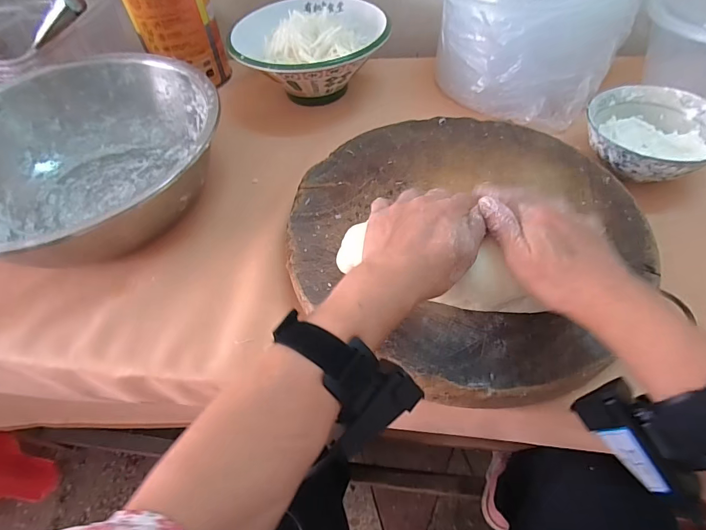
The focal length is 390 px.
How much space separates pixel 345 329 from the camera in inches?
9.59

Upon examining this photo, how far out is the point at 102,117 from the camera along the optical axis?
57.3cm

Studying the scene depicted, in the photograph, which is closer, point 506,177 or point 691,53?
point 506,177

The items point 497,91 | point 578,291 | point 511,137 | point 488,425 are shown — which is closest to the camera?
point 578,291

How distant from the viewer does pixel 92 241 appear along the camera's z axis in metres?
0.38

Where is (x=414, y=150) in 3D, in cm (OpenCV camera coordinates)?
(7.5, -14.1, 47.8)

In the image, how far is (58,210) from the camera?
50.9 centimetres

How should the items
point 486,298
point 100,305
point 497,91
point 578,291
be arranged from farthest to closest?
point 497,91 → point 100,305 → point 486,298 → point 578,291

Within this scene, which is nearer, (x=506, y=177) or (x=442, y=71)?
(x=506, y=177)

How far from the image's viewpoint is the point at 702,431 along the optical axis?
0.657 feet

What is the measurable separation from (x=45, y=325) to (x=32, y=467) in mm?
817

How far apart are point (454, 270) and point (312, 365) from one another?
12.4cm

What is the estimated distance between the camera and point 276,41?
0.56 m

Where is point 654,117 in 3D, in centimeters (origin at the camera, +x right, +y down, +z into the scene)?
(38.3, -18.8, 50.0)

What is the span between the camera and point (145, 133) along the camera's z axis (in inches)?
22.90

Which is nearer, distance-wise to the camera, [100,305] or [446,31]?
[100,305]

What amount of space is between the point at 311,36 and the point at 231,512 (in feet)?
1.88

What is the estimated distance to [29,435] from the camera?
0.89 metres

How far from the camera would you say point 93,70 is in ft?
1.73

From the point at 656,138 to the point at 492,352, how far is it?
1.264 feet

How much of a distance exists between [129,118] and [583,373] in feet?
2.17

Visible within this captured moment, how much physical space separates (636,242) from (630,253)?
0.56 inches

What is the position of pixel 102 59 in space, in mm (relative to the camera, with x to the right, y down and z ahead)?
(-340, -278, 521)
